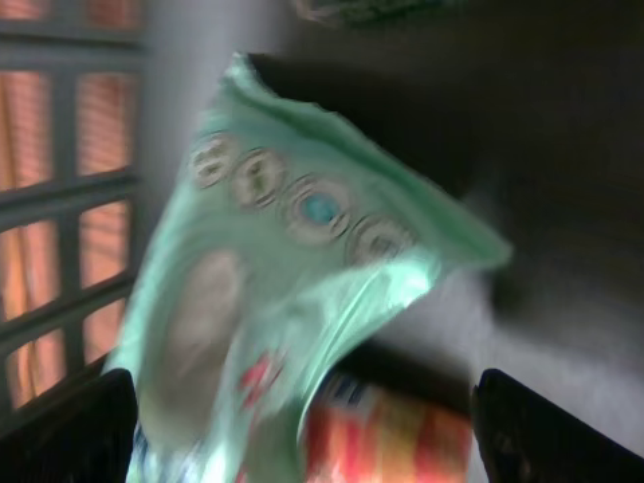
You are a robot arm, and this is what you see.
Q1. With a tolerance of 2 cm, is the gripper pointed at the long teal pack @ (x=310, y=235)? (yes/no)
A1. No

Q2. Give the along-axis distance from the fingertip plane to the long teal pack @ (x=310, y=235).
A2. 0.8 cm

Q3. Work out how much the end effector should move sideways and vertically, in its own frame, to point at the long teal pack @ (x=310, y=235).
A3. 0.3 cm right; 3.5 cm up

